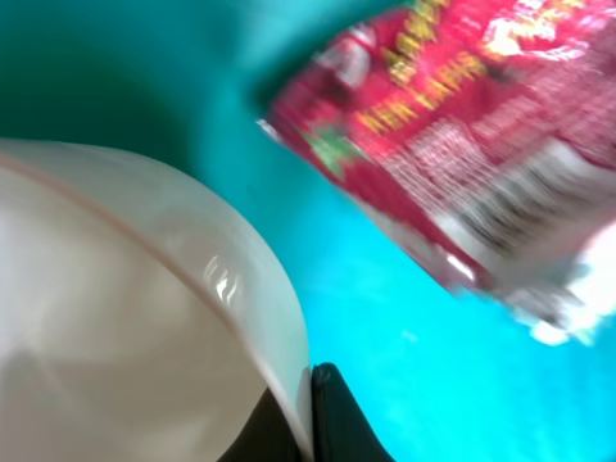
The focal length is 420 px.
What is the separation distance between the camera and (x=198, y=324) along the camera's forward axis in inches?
4.90

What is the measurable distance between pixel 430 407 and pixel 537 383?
0.200ft

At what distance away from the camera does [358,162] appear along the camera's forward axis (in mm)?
71

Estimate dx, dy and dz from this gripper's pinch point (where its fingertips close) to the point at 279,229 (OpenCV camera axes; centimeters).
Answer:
(-0.9, -3.5, 3.8)

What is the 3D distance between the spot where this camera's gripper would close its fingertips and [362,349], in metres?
0.077

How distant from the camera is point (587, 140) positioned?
63mm

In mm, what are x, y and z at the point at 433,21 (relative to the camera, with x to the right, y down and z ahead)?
(22, -38, 74)

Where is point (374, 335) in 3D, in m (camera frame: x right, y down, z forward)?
(0.026, 0.042, 0.165)

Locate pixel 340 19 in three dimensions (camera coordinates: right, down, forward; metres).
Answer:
(0.009, -0.056, 0.110)

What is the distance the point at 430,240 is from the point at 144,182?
7.7 cm

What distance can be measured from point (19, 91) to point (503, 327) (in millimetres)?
193

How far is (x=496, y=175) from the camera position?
0.214 ft

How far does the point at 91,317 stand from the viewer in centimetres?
12.7

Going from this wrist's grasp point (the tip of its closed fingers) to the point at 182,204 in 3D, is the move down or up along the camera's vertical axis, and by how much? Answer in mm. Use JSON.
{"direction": "up", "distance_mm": 41}

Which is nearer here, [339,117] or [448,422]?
[339,117]

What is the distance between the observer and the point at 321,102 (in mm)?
76

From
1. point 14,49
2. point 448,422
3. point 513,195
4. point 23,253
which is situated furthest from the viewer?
point 448,422

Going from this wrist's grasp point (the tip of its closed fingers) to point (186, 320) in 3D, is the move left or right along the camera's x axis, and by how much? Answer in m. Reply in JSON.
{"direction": "left", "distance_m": 0.036}

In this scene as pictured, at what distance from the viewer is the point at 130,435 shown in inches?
5.11

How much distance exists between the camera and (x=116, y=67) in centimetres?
10.3

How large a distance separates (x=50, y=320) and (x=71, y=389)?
0.023 m

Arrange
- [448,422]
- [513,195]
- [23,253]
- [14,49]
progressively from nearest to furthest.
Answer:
[513,195] < [14,49] < [23,253] < [448,422]

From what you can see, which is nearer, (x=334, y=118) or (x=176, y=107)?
(x=334, y=118)

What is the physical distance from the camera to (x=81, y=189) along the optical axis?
102mm

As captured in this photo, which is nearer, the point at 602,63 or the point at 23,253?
the point at 602,63

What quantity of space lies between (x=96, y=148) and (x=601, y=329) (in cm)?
23.3

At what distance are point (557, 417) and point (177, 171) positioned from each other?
9.65 inches
